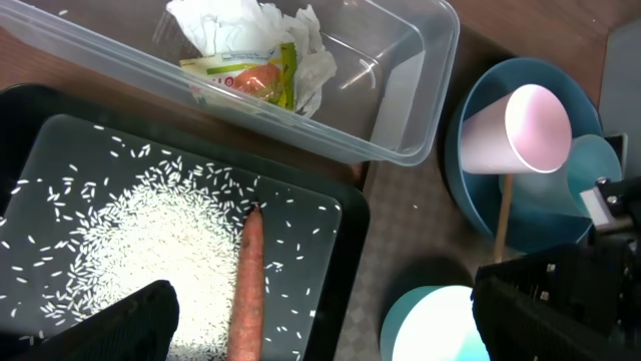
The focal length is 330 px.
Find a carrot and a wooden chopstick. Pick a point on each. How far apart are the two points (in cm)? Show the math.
Carrot: pixel (245, 291), depth ≈ 25.6 cm
Wooden chopstick: pixel (503, 217), depth ≈ 30.1 cm
Offset in the image plane ≈ 23.4 cm
Depth offset = 30.1 - 25.6 = 4.5 cm
Total distance = √(offset in the image plane² + depth offset²) = √(23.4² + 4.5²) = 23.8 cm
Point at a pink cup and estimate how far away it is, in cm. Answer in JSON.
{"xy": [516, 130], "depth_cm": 27.2}
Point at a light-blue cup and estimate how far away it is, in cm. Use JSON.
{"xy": [596, 164], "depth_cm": 31.3}
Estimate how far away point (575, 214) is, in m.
0.29
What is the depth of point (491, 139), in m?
0.28
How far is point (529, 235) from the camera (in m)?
0.34
